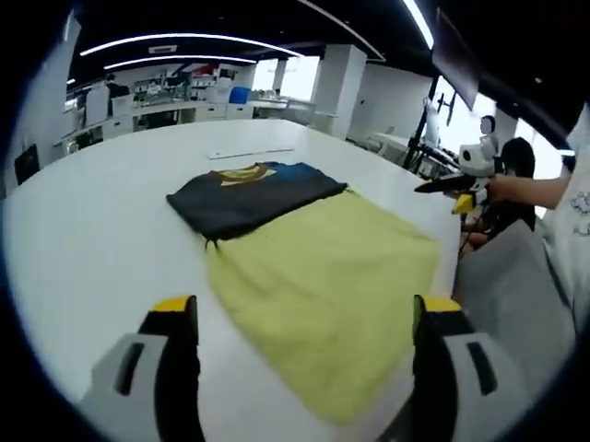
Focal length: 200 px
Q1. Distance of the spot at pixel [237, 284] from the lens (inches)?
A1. 7.2 inches

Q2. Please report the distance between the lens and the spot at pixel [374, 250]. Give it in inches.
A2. 10.9 inches

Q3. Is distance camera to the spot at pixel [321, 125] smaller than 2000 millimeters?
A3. No

